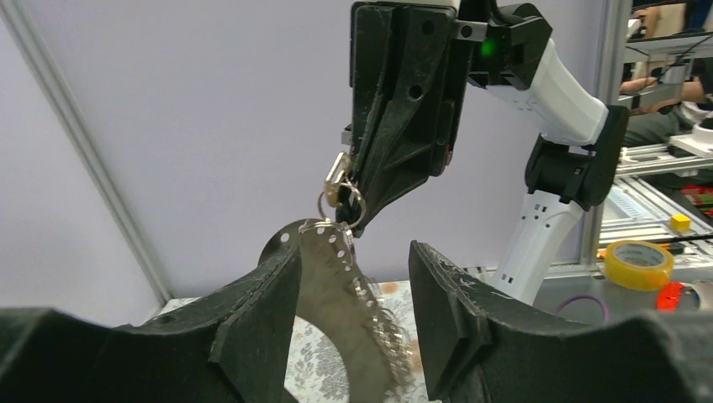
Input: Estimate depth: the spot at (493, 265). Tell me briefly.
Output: Depth: 0.838 m.
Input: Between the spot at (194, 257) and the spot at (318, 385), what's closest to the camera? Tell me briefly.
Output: the spot at (318, 385)
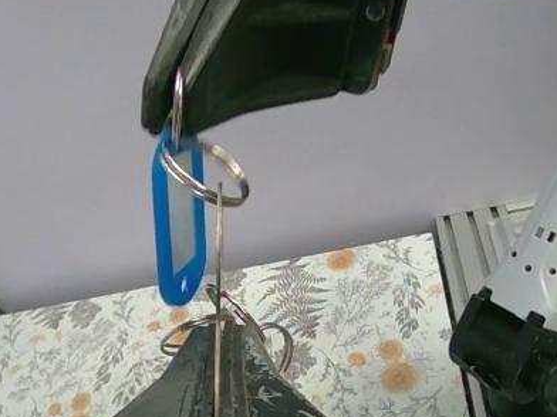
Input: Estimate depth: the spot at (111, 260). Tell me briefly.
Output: Depth: 0.919 m.
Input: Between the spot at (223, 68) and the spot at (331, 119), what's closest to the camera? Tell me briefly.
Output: the spot at (223, 68)
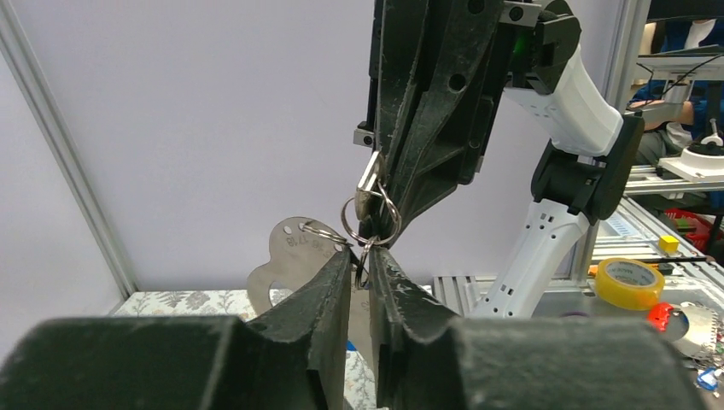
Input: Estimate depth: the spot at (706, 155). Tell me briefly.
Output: Depth: 1.044 m.
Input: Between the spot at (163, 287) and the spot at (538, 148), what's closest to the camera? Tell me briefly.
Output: the spot at (538, 148)
